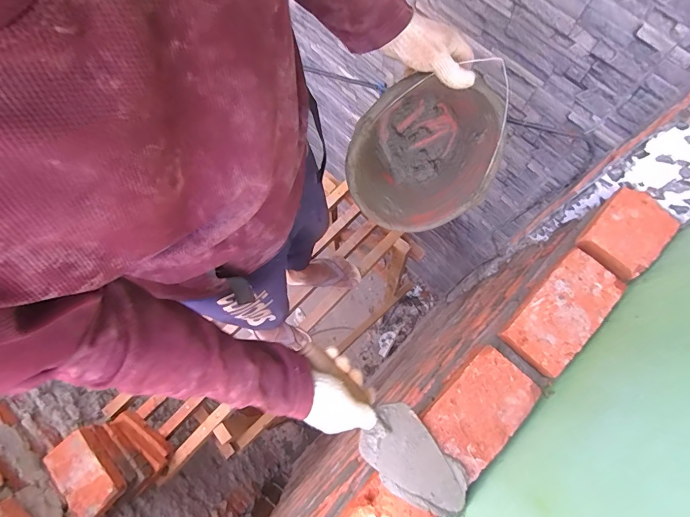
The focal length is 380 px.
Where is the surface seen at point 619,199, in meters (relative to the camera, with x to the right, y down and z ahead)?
(0.460, -0.098, 0.624)

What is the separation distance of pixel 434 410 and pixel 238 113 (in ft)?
1.595

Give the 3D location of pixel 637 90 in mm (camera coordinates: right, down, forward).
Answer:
(477, -274, 608)

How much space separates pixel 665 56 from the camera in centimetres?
54.0

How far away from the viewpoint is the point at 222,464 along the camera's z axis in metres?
1.674

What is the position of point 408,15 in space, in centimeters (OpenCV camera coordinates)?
(7.6, -28.9, 45.5)

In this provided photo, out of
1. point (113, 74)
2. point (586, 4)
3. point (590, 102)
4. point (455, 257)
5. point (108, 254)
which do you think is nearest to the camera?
point (113, 74)

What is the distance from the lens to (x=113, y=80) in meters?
0.176

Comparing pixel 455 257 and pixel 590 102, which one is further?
pixel 455 257

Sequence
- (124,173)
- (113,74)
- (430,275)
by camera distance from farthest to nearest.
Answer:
1. (430,275)
2. (124,173)
3. (113,74)

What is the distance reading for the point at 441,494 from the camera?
1.720 ft

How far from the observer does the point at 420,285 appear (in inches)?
96.27

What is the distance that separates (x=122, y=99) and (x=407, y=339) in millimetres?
2322

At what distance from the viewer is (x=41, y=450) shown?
1030 mm

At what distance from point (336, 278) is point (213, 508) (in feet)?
3.099

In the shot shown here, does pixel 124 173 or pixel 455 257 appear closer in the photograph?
pixel 124 173

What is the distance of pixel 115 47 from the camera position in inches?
6.69

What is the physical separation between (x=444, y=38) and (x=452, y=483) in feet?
1.951

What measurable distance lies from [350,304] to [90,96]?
2375 mm

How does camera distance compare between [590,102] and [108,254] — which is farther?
[590,102]

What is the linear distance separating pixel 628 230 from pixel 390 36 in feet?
1.607

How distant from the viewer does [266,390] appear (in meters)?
0.427

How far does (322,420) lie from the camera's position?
47.0cm
